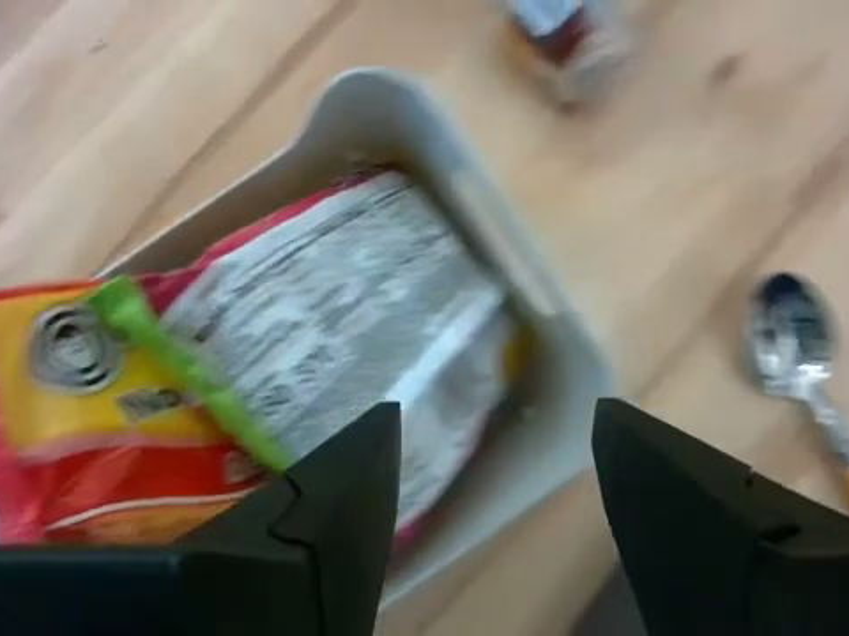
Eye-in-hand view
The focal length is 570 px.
Measured sideways from the fingers, the position of the small white bin at x=558, y=336 is 2.6 centimetres to the right.
Along the tool axis, the small white bin at x=558, y=336 sits beyond the tool tip by 8.0 centimetres.
